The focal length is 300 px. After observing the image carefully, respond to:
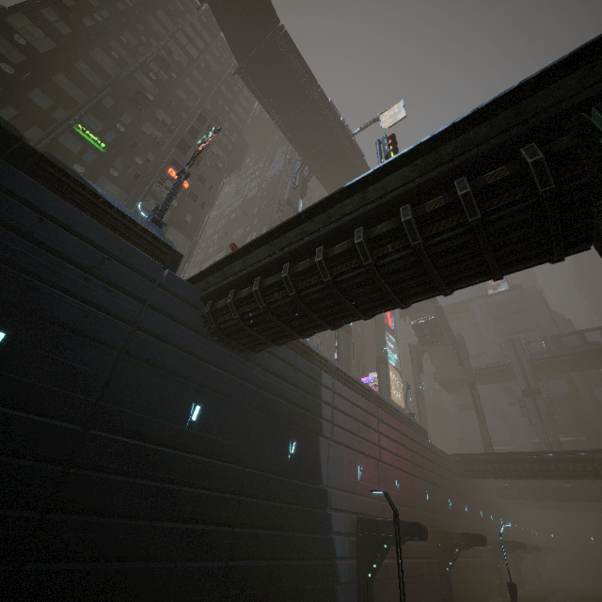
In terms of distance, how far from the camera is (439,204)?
7.21 meters

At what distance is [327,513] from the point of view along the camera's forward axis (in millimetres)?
14711

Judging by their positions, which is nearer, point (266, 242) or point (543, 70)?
point (543, 70)

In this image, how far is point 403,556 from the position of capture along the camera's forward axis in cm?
1906

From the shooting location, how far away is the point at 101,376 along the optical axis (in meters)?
9.01

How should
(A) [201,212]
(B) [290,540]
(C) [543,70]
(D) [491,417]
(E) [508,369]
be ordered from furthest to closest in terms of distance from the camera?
(D) [491,417] > (E) [508,369] > (A) [201,212] > (B) [290,540] > (C) [543,70]

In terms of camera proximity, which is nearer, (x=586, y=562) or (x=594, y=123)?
(x=594, y=123)

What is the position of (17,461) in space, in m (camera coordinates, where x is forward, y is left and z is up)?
(6.98, 6.57, -3.72)

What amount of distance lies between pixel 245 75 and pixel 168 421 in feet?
104

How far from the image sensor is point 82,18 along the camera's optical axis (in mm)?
24297

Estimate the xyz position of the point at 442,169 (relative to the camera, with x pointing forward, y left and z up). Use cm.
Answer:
(741, -349, 323)

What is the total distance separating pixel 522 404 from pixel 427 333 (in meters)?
23.6

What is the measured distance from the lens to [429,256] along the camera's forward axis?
310 inches

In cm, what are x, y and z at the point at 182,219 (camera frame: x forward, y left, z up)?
(2805, 1109, 758)

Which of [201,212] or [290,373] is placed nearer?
[290,373]

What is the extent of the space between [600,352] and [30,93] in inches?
2607

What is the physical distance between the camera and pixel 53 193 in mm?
9719

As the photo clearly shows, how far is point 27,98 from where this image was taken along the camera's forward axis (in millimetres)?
20516

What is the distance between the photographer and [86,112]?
21984mm

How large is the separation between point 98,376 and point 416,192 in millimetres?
10377

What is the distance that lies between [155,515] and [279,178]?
1620 inches

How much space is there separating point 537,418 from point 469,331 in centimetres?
3092

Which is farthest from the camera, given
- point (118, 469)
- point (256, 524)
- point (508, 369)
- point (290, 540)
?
point (508, 369)
